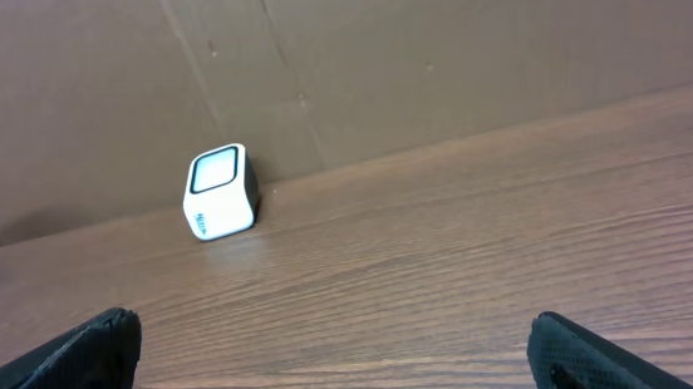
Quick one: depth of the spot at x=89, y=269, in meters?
0.604 m
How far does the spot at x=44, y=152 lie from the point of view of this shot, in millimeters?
722 mm
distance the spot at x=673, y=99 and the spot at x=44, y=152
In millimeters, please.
984 mm
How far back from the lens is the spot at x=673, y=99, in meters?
0.510 m
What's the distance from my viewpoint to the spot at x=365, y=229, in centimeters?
47.2 cm
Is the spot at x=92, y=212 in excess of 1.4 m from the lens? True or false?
False
